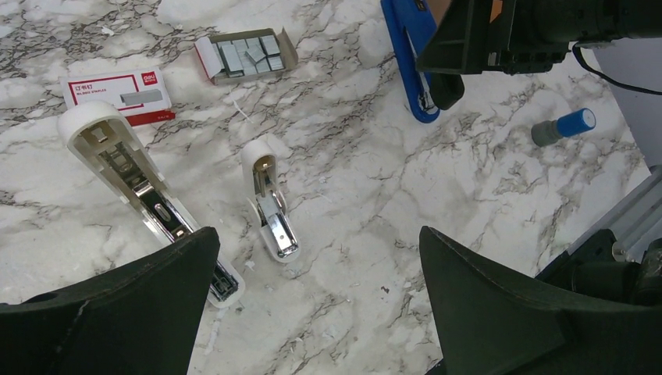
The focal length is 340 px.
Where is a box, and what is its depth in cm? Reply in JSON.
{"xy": [205, 48], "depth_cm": 28.2}
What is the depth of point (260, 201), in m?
0.267
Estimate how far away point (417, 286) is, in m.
0.342
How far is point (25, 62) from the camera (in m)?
0.248
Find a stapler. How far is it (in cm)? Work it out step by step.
Position in the image: (265, 197)
Edge pixels: (250, 206), (283, 198)
Span in pixels = √((283 - 250)² + (206 - 198)²) = 34 px
Physical span ≈ 2.8 cm
Distance = focal length · physical span / span in pixels = 340 · 2.8 / 34 = 28.0 cm
